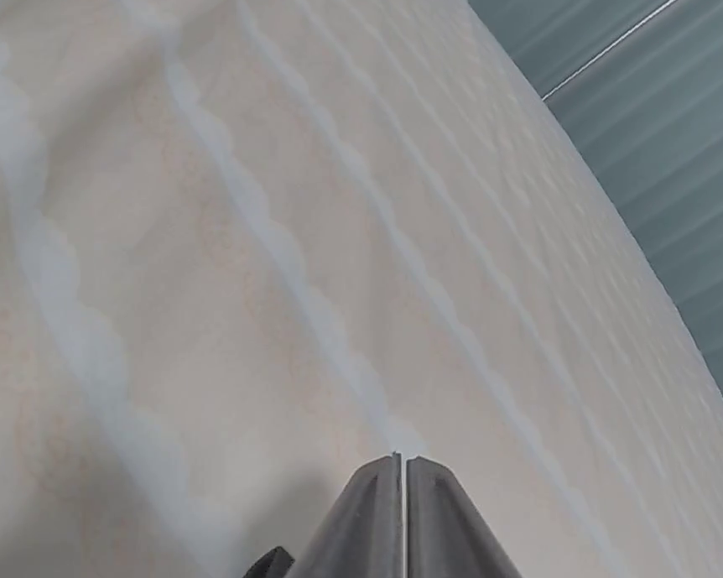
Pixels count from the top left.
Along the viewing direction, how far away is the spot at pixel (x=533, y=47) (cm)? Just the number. 113.5
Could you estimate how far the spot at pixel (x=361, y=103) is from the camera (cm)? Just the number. 26.0
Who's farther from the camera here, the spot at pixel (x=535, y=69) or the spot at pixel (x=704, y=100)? spot at pixel (x=535, y=69)
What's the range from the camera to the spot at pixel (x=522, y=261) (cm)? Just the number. 31.5
